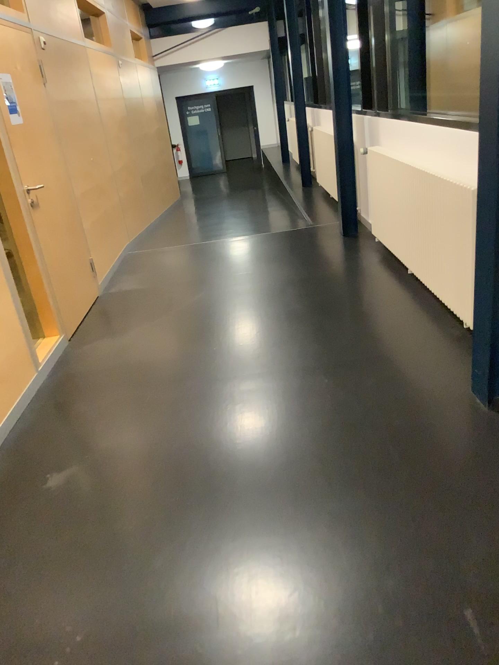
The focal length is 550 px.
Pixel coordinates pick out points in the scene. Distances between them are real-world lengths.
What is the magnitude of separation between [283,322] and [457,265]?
3.86 ft

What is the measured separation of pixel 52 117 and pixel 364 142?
264 centimetres

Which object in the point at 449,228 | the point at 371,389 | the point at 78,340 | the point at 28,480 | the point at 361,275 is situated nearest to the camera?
the point at 28,480

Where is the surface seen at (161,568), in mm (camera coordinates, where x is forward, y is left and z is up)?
(1823, 288, -806)

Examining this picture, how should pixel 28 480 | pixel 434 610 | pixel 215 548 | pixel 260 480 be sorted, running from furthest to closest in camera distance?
pixel 28 480 → pixel 260 480 → pixel 215 548 → pixel 434 610

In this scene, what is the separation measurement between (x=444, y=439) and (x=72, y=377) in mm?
2121

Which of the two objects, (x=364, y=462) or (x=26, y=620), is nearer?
(x=26, y=620)

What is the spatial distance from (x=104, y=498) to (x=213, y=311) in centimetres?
197

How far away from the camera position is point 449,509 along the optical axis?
1892 mm

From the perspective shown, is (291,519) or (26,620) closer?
(26,620)

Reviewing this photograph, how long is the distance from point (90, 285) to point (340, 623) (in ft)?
11.6

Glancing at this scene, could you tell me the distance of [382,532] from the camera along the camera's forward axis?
1838 mm

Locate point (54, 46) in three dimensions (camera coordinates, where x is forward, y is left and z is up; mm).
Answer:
(4418, 1552, 2232)

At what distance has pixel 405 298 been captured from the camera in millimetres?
3697

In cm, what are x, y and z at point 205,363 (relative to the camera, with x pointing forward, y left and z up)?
(321, 25, -22)

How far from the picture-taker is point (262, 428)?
251 cm

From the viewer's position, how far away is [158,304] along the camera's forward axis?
431 cm

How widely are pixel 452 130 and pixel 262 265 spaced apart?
6.82ft

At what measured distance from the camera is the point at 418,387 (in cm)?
264

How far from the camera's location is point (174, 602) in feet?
5.56

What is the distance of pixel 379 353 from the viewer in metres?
3.02

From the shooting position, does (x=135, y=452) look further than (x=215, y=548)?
Yes

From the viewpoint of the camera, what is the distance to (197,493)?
2.15 metres
